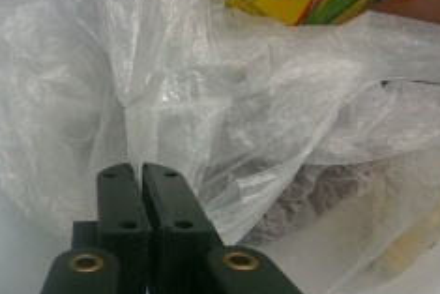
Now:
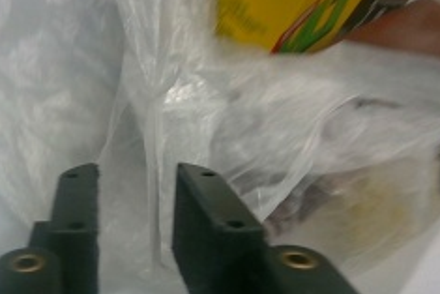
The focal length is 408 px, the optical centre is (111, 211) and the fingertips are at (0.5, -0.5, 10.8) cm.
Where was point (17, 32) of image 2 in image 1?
out of view
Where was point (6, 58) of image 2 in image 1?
[1, 25]
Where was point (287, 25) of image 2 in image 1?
out of view
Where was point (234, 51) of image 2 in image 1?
[247, 24]
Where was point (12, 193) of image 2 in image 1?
[9, 173]
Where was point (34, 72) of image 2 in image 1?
[31, 41]
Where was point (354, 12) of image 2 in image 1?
out of view
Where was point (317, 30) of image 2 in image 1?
out of view
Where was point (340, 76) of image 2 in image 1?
[364, 51]
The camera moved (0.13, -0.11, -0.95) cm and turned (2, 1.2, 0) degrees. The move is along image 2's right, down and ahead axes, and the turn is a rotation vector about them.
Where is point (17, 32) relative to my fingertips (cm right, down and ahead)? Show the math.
Same point in image 1: out of view, so can't triangulate
Depth by eye ≈ 16.7 cm
Right of the camera = (x − centre x) × depth ÷ focal length = (17 − 111) × 16.7 ÷ 408 = -3.8 cm
Down from the camera = (y − centre y) × depth ÷ focal length = (32 − 211) × 16.7 ÷ 408 = -7.3 cm
Offset = (right, down, depth) − fingertips = (-3.8, -7.3, 16.7) − (0.5, -0.5, 10.8) = (-4.3, -6.8, 5.9) cm
Is that point where the fingertips would close? no
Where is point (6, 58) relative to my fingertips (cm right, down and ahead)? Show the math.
Same point in image 1: (1, 25)
Lens distortion: too large to triangulate
Depth by eye ≈ 16.7 cm
Right of the camera = (x − centre x) × depth ÷ focal length = (6 − 111) × 16.7 ÷ 408 = -4.3 cm
Down from the camera = (y − centre y) × depth ÷ focal length = (58 − 211) × 16.7 ÷ 408 = -6.3 cm
Offset = (right, down, depth) − fingertips = (-4.3, -6.3, 16.7) − (0.5, -0.5, 10.8) = (-4.8, -5.8, 5.9) cm
Is that point where the fingertips would close? no
